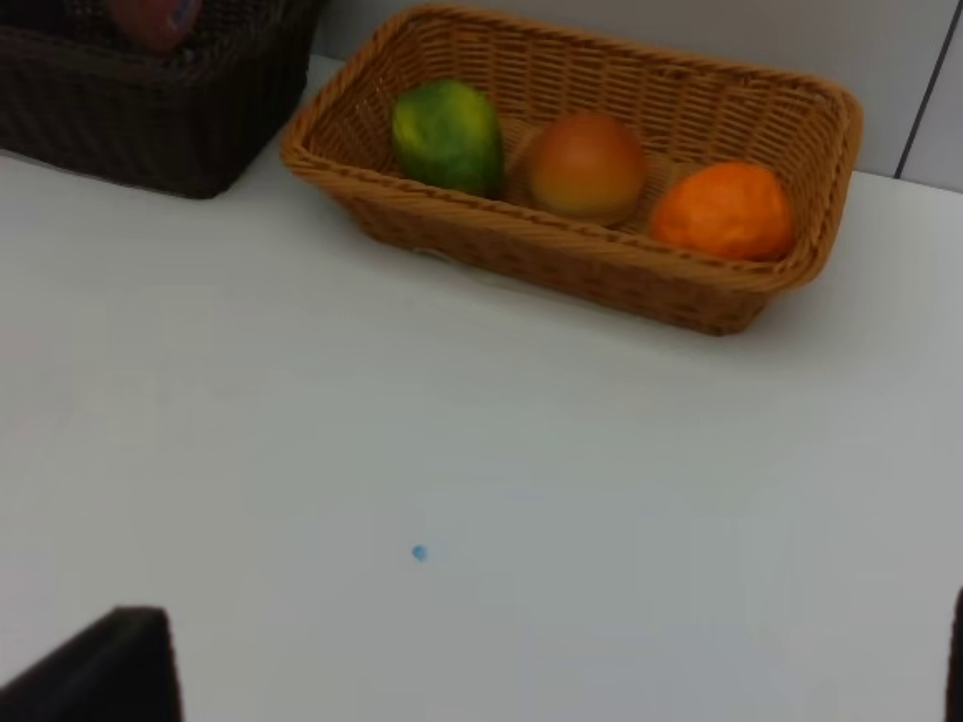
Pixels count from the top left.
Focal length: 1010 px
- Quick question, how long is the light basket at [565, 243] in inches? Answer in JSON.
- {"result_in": 11}
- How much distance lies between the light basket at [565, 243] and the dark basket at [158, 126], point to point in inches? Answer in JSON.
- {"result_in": 9}
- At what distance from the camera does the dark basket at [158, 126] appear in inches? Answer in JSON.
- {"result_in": 21}
